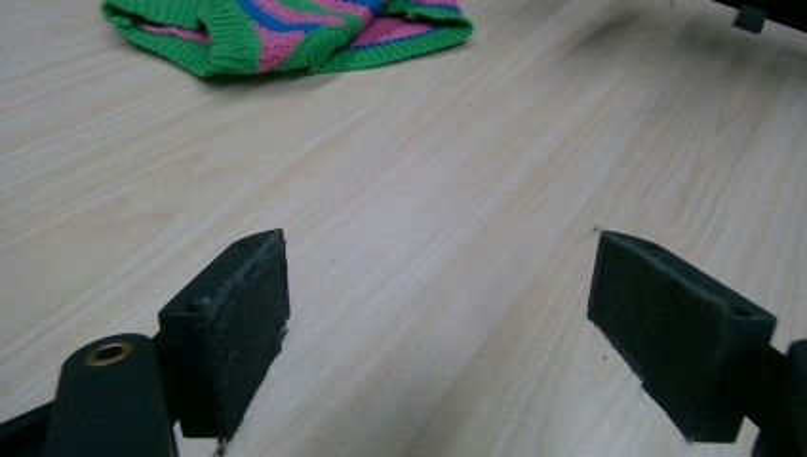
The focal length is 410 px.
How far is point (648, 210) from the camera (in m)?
0.20
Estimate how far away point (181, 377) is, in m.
0.07
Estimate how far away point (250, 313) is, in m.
0.08
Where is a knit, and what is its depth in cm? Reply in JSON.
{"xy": [223, 37], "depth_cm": 21.9}
